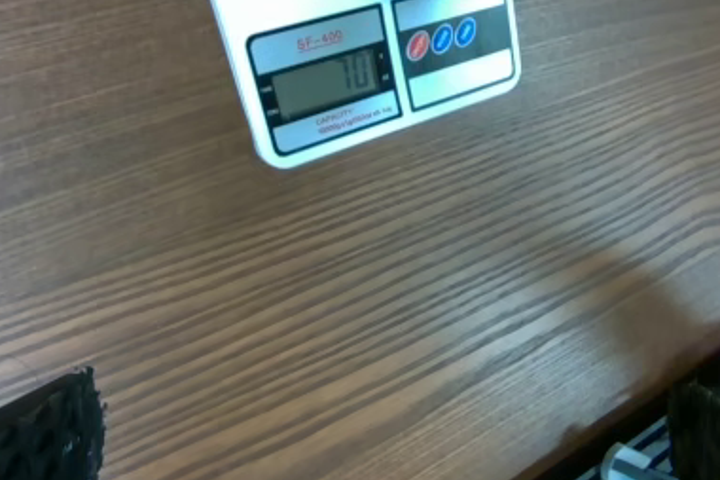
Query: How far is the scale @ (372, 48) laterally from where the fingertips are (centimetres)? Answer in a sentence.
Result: The left/right gap between the gripper fingers and the scale @ (372, 48) measures 1.3 centimetres left.
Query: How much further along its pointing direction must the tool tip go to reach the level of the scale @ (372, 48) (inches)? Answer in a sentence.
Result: Looking down the gripper's axis, the fingertips are behind the scale @ (372, 48) by 8.7 inches.
